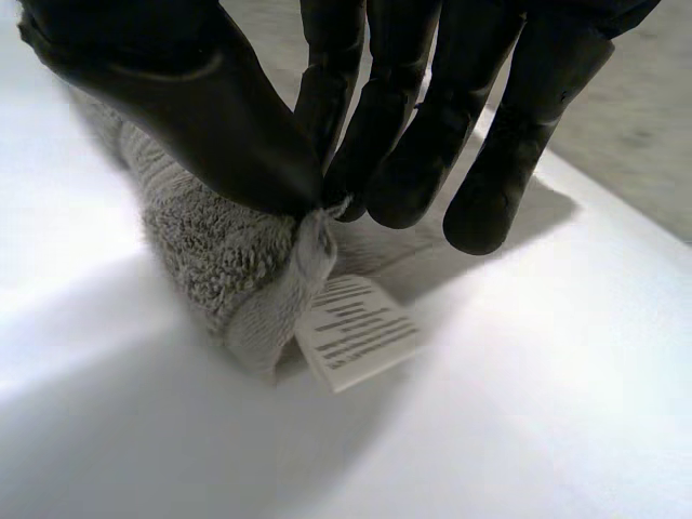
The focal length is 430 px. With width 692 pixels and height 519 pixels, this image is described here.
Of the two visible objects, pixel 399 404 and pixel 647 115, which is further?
pixel 647 115

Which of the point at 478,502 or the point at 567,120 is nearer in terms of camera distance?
the point at 478,502

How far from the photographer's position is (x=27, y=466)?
3.31 inches

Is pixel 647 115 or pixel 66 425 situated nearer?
pixel 66 425

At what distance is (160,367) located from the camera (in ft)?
0.358

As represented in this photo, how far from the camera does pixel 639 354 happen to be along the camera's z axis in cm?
23.4

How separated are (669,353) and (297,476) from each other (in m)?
0.254

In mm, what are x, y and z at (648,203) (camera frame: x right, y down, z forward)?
(403, -69, 555)

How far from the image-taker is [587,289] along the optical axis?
0.873 ft

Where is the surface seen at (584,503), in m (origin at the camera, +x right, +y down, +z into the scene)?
(0.079, 0.081, 0.138)

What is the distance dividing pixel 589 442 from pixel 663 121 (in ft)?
1.742

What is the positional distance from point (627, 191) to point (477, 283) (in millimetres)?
487

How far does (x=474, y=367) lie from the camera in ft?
0.535

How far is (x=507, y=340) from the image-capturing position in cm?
18.6

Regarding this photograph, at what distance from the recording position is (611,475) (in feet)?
0.503

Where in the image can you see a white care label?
[355,330]

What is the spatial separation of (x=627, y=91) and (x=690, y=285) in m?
0.289

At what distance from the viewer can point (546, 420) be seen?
0.523 ft
